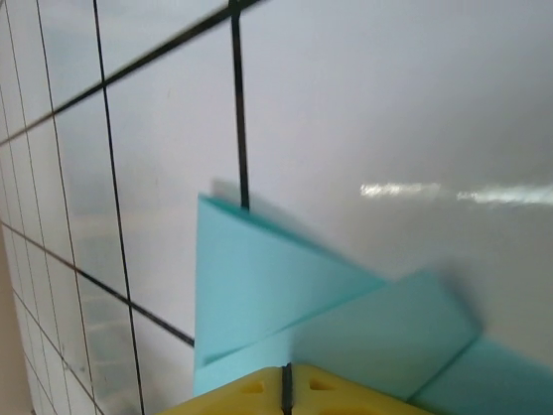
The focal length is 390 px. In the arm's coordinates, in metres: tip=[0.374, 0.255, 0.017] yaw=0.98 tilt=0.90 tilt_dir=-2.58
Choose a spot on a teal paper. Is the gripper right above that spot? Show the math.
Teal paper: pixel (512, 409)
Going straight down, the gripper lands at: (306, 379)
Error right in the picture ≈ 0.046 m
Error up in the picture ≈ 0.012 m (as if seen from straight overhead; perspective puts the point's pixel below the landing spot)
Picture right, in the arm's axes = (cos(yaw), sin(yaw)) = (cos(0.98), sin(0.98)) = (0.557, 0.830)
Picture up, in the arm's axes = (-sin(yaw), cos(yaw)) = (-0.830, 0.557)
Move = error right * picture right + error up * picture up = 0.046 * (0.557, 0.830) + 0.012 * (-0.830, 0.557) = (0.016, 0.045) m
Goal = tip + move = (0.374, 0.255) + (0.016, 0.045) = (0.390, 0.300) m
Length of the move = sqrt(0.016^2 + 0.045^2) = 0.048 m
Lined up (within 0.02 m)? 0.048 >= 0.02, so no
